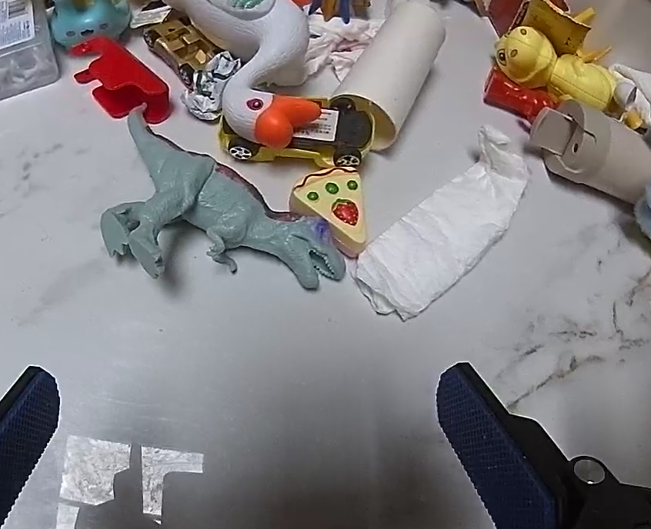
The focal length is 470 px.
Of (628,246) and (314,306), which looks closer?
(314,306)

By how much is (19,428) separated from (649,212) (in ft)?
1.027

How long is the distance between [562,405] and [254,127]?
0.196m

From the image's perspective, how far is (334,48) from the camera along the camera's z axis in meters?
0.283

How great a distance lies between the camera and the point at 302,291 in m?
0.204

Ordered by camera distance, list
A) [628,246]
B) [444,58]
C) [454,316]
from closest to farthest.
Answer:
[454,316] → [628,246] → [444,58]

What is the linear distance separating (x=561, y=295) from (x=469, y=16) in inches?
10.34

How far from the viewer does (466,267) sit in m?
0.223

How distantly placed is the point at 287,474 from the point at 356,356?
56 mm

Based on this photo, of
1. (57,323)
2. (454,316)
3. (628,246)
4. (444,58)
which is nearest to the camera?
(57,323)

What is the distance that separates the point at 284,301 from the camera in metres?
0.200

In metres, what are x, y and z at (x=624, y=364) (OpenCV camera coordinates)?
(0.168, 0.056, 0.222)

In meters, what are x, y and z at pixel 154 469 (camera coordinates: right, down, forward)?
(-0.061, 0.077, 0.156)

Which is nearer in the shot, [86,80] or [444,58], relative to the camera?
[86,80]

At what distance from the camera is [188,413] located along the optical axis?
0.169 m

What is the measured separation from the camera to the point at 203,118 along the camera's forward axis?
0.237 meters

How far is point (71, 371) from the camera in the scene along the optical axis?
6.51 inches

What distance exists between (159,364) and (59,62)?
0.207m

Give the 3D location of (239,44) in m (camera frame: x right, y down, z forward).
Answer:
(-0.042, -0.116, 0.227)

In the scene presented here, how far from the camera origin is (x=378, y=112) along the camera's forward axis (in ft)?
0.733

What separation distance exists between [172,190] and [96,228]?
0.048 m

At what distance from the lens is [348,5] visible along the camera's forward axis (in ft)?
0.928

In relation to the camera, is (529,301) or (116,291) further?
(529,301)
